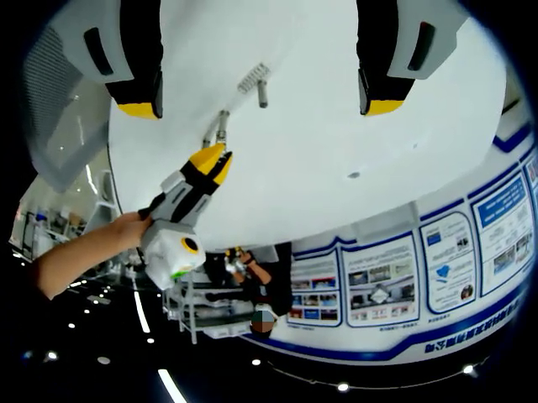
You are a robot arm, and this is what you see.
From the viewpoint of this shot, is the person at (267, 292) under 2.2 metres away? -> Yes
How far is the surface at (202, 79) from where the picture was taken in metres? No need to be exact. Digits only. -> 0.2
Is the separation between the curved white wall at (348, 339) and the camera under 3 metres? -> Yes
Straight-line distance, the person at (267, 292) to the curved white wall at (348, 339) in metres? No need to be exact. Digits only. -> 1.4
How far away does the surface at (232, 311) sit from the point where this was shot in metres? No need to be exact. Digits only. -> 3.2
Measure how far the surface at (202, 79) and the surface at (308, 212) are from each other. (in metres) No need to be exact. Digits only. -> 0.7
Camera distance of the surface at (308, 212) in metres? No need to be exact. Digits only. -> 0.8
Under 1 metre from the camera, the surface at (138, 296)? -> No
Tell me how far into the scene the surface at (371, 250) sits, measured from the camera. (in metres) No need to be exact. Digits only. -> 1.8
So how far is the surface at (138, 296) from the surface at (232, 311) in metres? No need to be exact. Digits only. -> 2.8
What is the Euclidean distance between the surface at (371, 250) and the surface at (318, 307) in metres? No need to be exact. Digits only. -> 1.1
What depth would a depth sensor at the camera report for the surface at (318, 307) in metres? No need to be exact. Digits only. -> 2.0
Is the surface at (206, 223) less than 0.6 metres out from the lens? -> No
